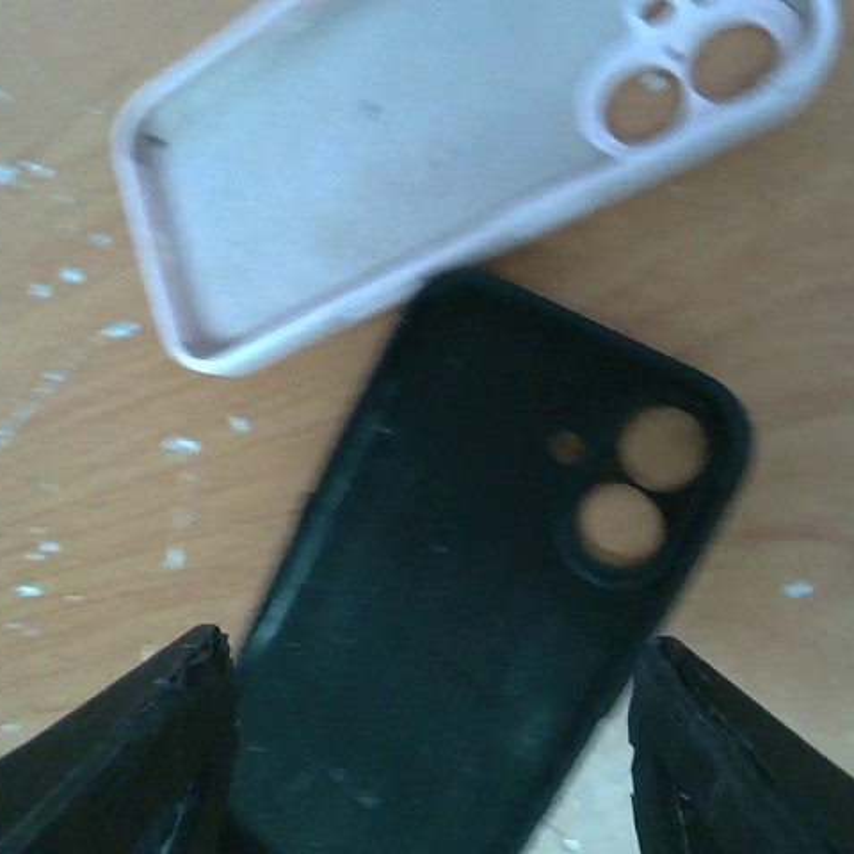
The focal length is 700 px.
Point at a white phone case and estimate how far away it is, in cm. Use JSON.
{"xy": [344, 150], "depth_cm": 16.1}
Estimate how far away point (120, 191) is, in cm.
19.0
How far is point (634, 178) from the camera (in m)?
0.137
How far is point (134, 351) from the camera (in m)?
0.188
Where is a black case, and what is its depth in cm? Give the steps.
Location: (438, 653)
Edges: (299, 524), (622, 686)
Size in pixels = √((622 - 299)² + (686 - 524)²) = 361 px
Physical size ≈ 7.9 cm
Depth = focal length · physical size / size in pixels = 700 · 7.9 / 361 = 15.3 cm
